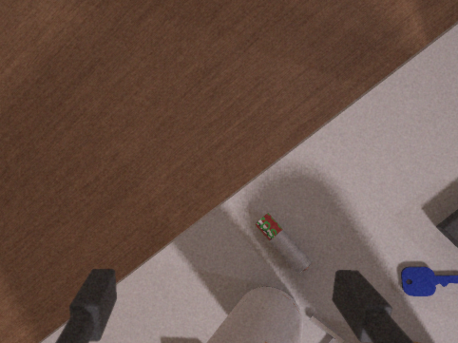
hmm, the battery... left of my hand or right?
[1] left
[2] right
2
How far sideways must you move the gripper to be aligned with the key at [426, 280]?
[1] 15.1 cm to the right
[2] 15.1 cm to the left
1
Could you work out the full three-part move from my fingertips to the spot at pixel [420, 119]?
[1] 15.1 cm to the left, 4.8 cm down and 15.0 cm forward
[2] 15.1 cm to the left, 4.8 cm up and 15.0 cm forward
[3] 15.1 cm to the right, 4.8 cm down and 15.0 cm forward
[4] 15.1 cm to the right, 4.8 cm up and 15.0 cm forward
4
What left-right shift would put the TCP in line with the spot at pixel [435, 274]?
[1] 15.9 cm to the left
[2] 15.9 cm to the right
2
